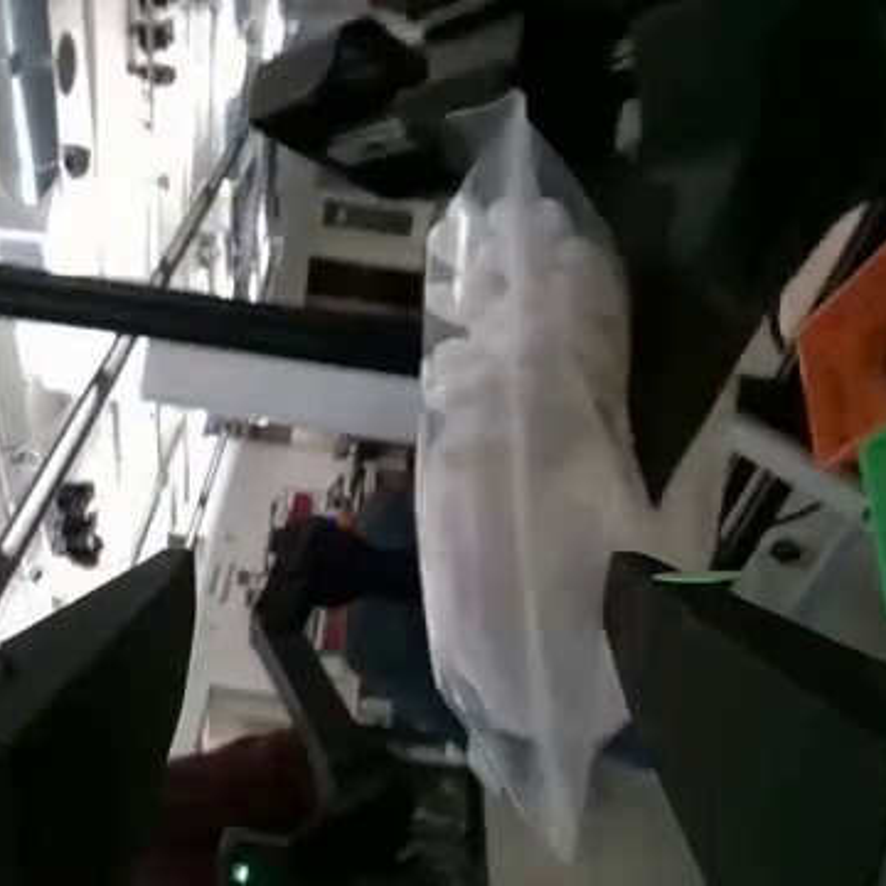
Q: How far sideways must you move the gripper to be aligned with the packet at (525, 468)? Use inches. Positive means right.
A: +0.8
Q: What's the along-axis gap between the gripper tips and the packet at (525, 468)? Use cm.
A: 1.8
